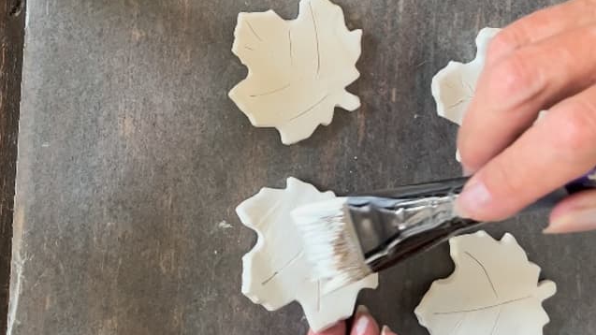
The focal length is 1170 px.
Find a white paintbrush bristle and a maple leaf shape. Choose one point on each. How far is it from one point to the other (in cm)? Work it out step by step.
White paintbrush bristle: pixel (331, 243), depth ≈ 34.5 cm
Maple leaf shape: pixel (296, 67), depth ≈ 36.5 cm
Offset across the image ≈ 5.4 cm
Depth offset = 36.5 − 34.5 = 2.0 cm
Total distance = √(offset across the image² + depth offset²) = √(5.4² + 2.0²) = 5.8 cm
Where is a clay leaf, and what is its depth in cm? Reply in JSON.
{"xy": [287, 257], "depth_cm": 36.3}
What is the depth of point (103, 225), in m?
0.37
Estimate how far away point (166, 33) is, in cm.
36.8
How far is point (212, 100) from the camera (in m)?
0.37
